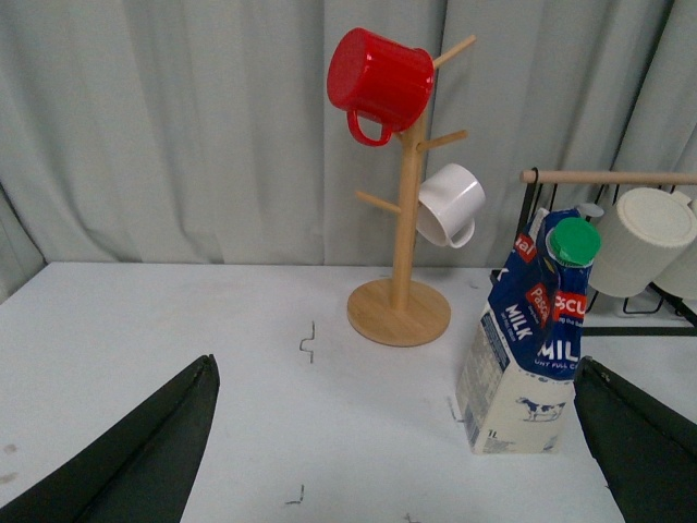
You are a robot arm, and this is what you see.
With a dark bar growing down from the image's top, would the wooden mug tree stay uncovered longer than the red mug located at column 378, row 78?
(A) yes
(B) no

(A)

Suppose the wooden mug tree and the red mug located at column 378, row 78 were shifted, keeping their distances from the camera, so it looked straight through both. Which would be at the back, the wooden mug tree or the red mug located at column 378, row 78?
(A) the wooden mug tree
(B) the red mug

(A)

